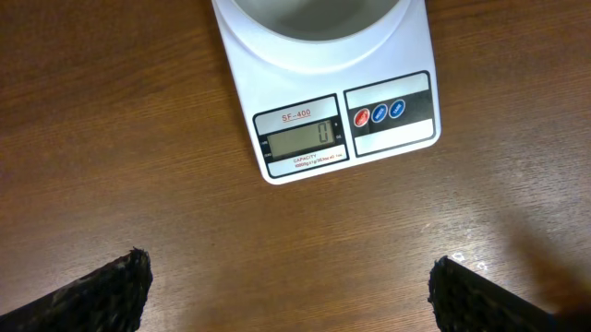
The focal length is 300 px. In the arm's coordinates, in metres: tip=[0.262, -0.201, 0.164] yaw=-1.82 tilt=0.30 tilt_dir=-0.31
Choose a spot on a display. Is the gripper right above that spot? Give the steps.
Display: pixel (305, 137)
Where the gripper would land: (291, 178)
Gap right in the picture ≈ 0.011 m
Gap up in the picture ≈ 0.034 m
Picture right, in the arm's axes = (cos(yaw), sin(yaw)) = (cos(-1.82), sin(-1.82)) = (-0.247, -0.969)
Picture up, in the arm's axes = (-sin(yaw), cos(yaw)) = (0.969, -0.247)
Move = gap right * picture right + gap up * picture up = 0.011 * (-0.247, -0.969) + 0.034 * (0.969, -0.247) = (0.030, -0.019) m
Target = tip + move = (0.262, -0.201) + (0.030, -0.019) = (0.292, -0.220) m
Distance to move = sqrt(0.030^2 + (-0.019)^2) = 0.036 m
Lined up (within 0.02 m)? 0.036 >= 0.02, so no
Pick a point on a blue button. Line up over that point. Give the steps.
Blue button: pixel (397, 109)
Where the gripper would land: (291, 178)
Gap right in the picture ≈ 0.084 m
Gap up in the picture ≈ 0.058 m
Picture right, in the arm's axes = (cos(yaw), sin(yaw)) = (cos(-1.82), sin(-1.82)) = (-0.247, -0.969)
Picture up, in the arm's axes = (-sin(yaw), cos(yaw)) = (0.969, -0.247)
Move = gap right * picture right + gap up * picture up = 0.084 * (-0.247, -0.969) + 0.058 * (0.969, -0.247) = (0.035, -0.096) m
Target = tip + move = (0.262, -0.201) + (0.035, -0.096) = (0.297, -0.297) m
Distance to move = sqrt(0.035^2 + (-0.096)^2) = 0.102 m
Lined up before moving (within 0.02 m)? 0.102 >= 0.02, so no
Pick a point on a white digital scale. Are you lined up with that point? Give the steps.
White digital scale: pixel (331, 56)
Where the gripper would land: (291, 178)
Gap right in the picture ≈ 0.029 m
Gap up in the picture ≈ 0.094 m
Picture right, in the arm's axes = (cos(yaw), sin(yaw)) = (cos(-1.82), sin(-1.82)) = (-0.247, -0.969)
Picture up, in the arm's axes = (-sin(yaw), cos(yaw)) = (0.969, -0.247)
Move = gap right * picture right + gap up * picture up = 0.029 * (-0.247, -0.969) + 0.094 * (0.969, -0.247) = (0.084, -0.051) m
Target = tip + move = (0.262, -0.201) + (0.084, -0.051) = (0.346, -0.252) m
Distance to move = sqrt(0.084^2 + (-0.051)^2) = 0.098 m
Lined up (within 0.02 m)? 0.098 >= 0.02, so no
